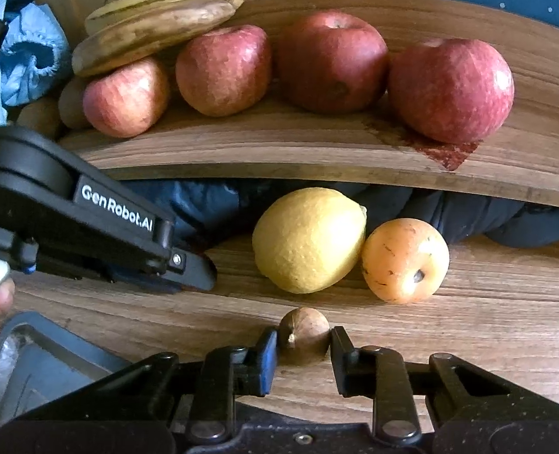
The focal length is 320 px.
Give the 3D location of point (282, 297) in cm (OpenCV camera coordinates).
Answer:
(0.2, 4.1, 18.8)

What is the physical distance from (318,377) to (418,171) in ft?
0.377

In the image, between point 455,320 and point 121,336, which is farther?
point 121,336

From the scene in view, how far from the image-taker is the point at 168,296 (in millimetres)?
201

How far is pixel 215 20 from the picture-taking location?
0.166 metres

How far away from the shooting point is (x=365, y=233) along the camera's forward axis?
16.5 cm

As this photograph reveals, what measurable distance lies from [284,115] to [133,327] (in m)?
0.164

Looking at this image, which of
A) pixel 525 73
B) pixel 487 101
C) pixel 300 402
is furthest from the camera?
pixel 525 73

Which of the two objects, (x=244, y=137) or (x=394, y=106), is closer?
(x=394, y=106)

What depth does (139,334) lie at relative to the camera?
18.6cm

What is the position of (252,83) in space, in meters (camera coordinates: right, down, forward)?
(-0.017, -0.086, 0.182)

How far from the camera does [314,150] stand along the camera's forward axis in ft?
0.552

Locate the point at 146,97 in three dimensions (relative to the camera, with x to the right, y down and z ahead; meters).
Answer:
(-0.087, -0.086, 0.190)

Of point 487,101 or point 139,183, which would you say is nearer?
point 487,101

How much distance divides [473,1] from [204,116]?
20.4cm

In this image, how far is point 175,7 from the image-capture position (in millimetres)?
152

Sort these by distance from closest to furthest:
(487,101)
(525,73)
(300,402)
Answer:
(487,101), (300,402), (525,73)

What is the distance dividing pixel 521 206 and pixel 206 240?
203mm

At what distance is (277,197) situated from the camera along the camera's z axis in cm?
18.7

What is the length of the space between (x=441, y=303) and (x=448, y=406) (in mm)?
118

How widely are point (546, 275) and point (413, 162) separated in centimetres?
12.5

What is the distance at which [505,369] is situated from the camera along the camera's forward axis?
0.434 ft

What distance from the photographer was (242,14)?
19.4 cm
